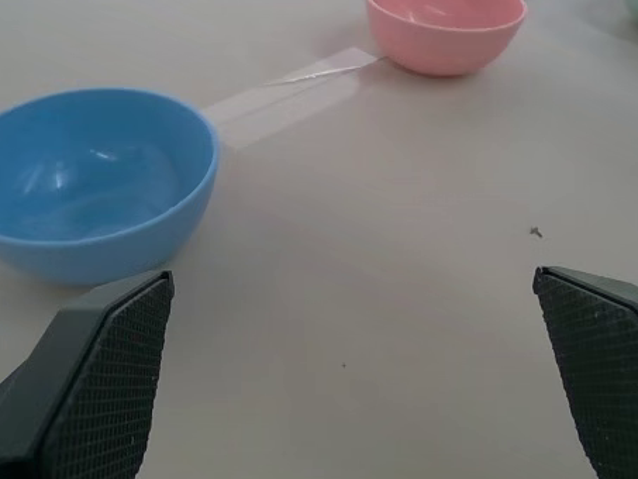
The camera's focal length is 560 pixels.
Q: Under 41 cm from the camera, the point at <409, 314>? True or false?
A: True
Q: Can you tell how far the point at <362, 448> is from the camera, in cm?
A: 22.2 cm
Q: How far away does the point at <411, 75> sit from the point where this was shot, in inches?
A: 18.1 in
